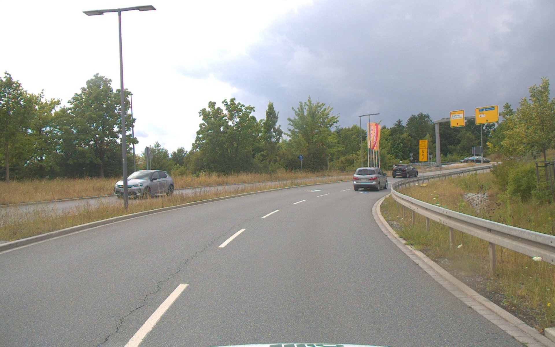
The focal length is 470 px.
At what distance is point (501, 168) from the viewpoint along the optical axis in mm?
29593

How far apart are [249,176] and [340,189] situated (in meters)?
14.1

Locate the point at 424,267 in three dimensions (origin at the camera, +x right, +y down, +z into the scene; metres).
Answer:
(2.33, 1.52, 7.65)

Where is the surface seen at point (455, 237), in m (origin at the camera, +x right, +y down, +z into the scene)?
(3.29, 1.21, 8.83)

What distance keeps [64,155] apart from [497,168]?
127ft

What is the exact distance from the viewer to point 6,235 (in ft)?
31.9

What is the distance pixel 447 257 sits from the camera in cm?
844

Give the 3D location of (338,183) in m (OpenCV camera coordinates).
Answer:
(5.08, 1.08, 41.77)

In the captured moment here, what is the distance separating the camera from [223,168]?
5234cm

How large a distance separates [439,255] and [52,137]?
41.5m

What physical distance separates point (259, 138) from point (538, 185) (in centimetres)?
4131

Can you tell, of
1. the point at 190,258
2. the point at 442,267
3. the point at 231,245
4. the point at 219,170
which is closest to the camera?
the point at 442,267

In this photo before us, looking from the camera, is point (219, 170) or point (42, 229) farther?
point (219, 170)

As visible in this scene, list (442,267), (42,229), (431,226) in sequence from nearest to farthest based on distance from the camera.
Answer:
(442,267), (42,229), (431,226)

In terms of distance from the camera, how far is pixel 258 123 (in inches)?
2389

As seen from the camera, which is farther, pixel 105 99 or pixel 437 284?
pixel 105 99

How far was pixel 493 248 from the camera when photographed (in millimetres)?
8179

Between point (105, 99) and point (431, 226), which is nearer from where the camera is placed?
point (431, 226)

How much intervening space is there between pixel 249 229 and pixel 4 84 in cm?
2870

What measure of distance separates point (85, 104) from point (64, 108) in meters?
4.53

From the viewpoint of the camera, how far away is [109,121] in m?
44.1

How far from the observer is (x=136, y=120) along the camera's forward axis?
4503 cm

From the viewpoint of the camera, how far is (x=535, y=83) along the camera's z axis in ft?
68.8
